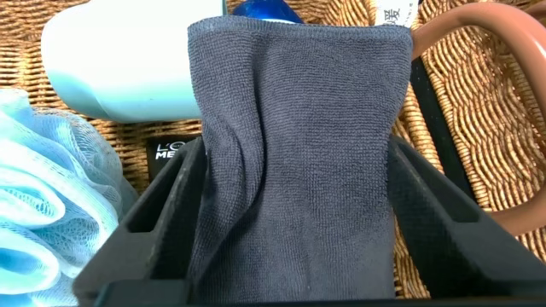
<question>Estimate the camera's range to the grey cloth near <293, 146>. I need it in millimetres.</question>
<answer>approximately 116mm</answer>
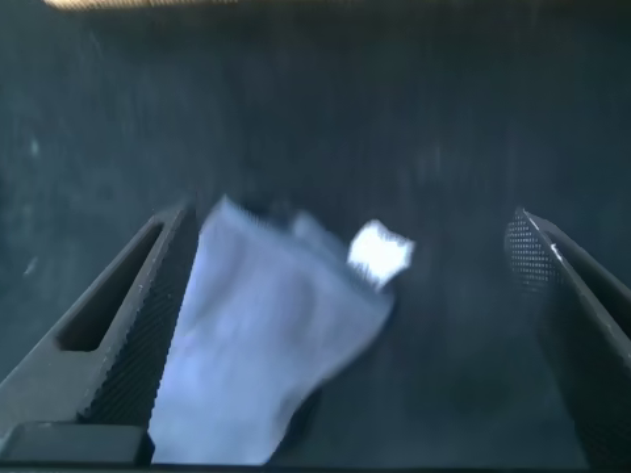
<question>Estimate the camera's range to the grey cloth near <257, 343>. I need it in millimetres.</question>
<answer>approximately 235mm</answer>
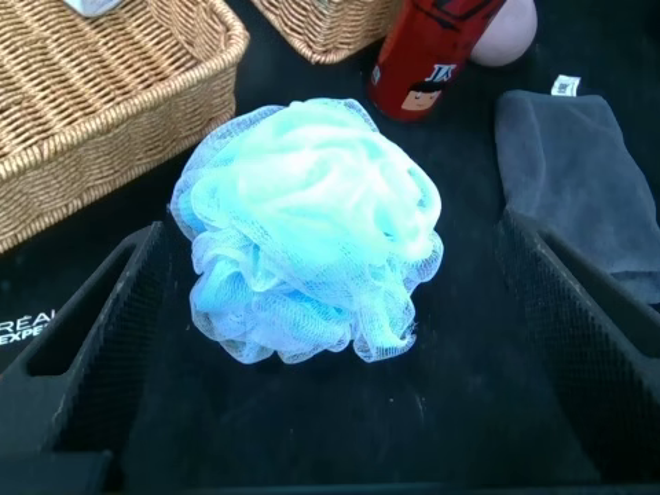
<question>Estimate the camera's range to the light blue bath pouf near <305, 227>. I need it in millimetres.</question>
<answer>approximately 191mm</answer>
